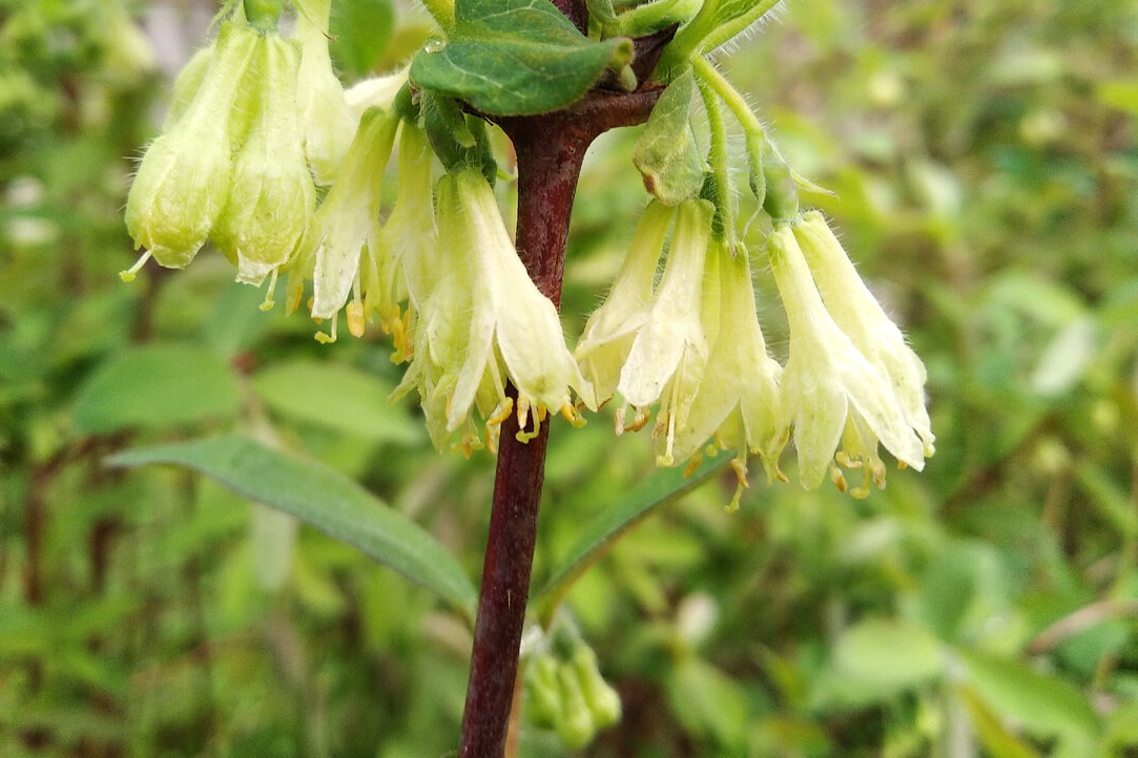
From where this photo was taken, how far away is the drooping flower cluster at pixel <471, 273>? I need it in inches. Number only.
2.7
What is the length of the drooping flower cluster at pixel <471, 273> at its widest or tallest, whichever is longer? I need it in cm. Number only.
4.8
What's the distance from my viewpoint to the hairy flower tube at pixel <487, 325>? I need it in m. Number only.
0.066
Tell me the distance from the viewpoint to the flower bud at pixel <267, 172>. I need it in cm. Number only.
6.7
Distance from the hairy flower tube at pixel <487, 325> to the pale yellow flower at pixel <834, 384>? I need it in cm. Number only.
2.1
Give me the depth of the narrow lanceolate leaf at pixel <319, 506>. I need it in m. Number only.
0.080
